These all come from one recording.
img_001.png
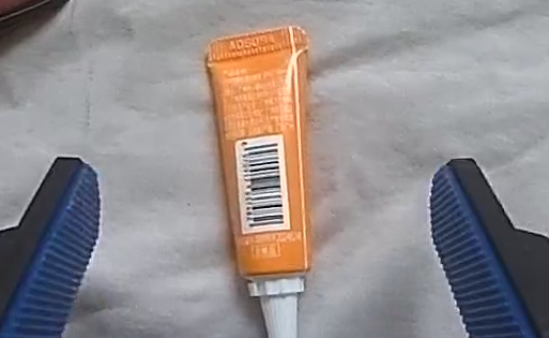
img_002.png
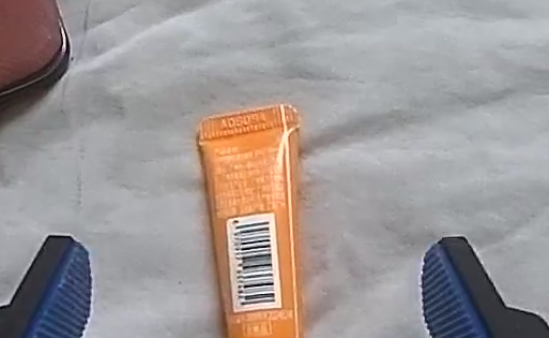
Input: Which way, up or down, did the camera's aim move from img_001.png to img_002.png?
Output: Up.
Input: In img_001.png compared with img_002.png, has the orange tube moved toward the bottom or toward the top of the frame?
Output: Toward the top.
